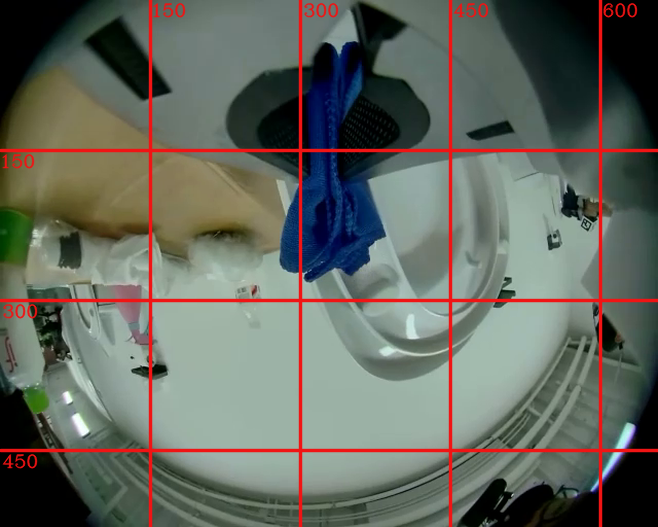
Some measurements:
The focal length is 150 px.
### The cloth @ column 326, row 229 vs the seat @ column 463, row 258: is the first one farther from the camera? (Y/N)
N.

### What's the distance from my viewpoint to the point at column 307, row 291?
20 inches.

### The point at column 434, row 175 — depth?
8 inches.

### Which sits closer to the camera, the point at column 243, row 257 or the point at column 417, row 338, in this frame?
The point at column 417, row 338.

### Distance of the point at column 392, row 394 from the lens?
21 inches.

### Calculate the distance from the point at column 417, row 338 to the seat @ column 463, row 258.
8 inches.

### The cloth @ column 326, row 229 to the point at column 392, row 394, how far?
31 inches.

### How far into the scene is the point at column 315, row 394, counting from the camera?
21 inches.

